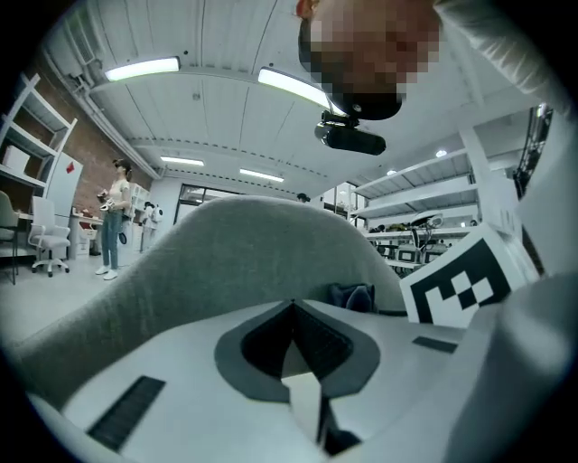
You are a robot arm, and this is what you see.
Hey, which is nearer the camera, pixel x=386, y=156 or pixel x=301, y=154?
=> I'd say pixel x=386, y=156.
Depth estimate for pixel x=184, y=184, please. Report lengths in meters.
=> It's 3.89 m away.
So how far away from us is pixel x=248, y=137 in this picture, in meters?
=> Depth: 2.55 m.
